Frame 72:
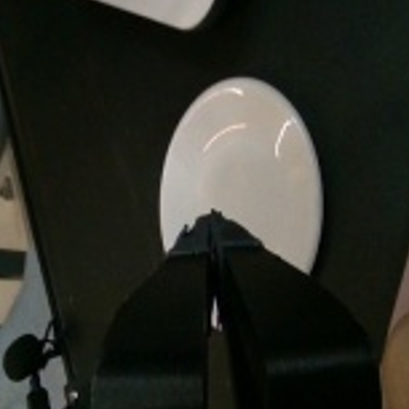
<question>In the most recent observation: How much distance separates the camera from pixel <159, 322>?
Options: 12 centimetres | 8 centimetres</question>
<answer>8 centimetres</answer>
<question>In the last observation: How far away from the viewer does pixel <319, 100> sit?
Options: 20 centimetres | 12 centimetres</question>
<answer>20 centimetres</answer>
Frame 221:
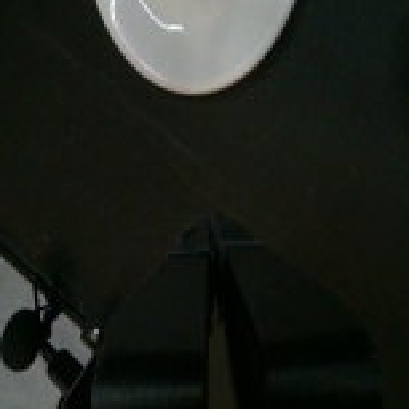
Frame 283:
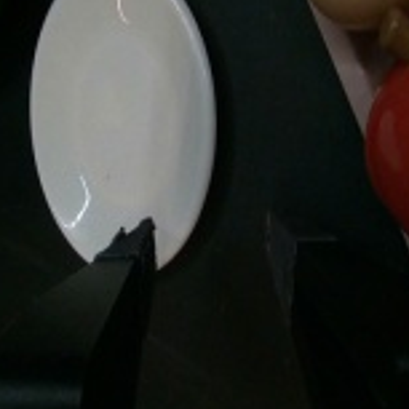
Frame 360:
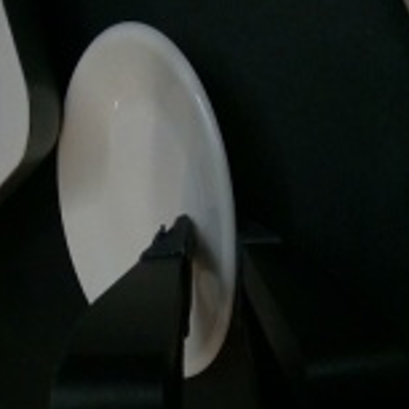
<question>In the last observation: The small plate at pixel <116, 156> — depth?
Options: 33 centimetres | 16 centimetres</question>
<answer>16 centimetres</answer>
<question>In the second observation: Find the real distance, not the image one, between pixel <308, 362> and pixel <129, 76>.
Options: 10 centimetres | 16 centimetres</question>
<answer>16 centimetres</answer>
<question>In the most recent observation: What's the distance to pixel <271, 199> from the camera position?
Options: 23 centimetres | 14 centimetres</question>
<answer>14 centimetres</answer>
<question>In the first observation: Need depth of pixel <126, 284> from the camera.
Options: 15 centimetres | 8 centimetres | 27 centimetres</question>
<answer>27 centimetres</answer>
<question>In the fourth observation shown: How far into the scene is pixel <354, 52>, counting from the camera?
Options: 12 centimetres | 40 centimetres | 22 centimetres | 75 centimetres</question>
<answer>12 centimetres</answer>
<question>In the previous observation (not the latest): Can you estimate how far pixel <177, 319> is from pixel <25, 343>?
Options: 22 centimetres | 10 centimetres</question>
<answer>10 centimetres</answer>
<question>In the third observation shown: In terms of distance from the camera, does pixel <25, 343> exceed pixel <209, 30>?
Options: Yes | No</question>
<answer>No</answer>
